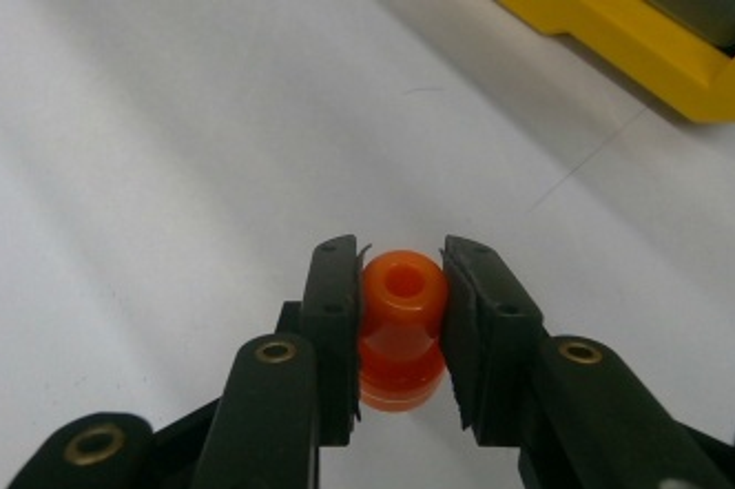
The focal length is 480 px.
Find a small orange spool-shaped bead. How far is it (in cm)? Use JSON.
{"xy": [404, 279], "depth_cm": 10.1}
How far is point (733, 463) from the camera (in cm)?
6.0
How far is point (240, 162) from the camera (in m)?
0.177
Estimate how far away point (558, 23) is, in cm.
18.5
